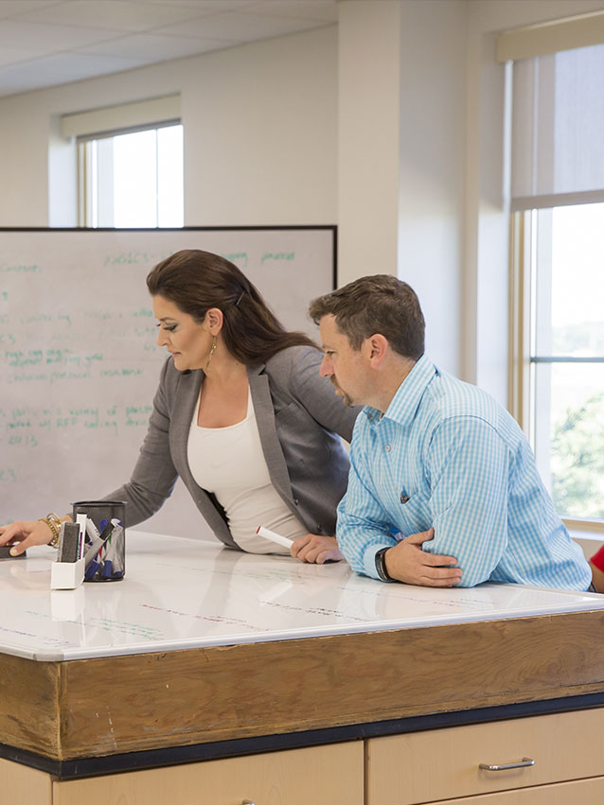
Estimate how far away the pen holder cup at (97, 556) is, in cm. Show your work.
Edges: (99, 500), (99, 582)
Actual size across the line of sight ≈ 14.2 cm
Size in the image = 582 - 500 = 82 px
Focal length ≈ 1320 px
Depth = focal length * actual size / size in the image = 1320 * 14.2 / 82 = 228.6 cm
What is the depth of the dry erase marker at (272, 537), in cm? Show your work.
Edges: (256, 529), (291, 546)
Actual size across the line of sight ≈ 7.7 cm
Size in the image = sqrt((291 - 256)^2 + (546 - 529)^2) = 39 px
Depth = focal length * actual size / size in the image = 1320 * 7.7 / 39 = 260.6 cm
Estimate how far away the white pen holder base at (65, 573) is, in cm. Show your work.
Edges: (50, 575), (84, 575)
Actual size across the line of sight ≈ 5.5 cm
Size in the image = 84 - 50 = 34 px
Depth = focal length * actual size / size in the image = 1320 * 5.5 / 34 = 213.5 cm
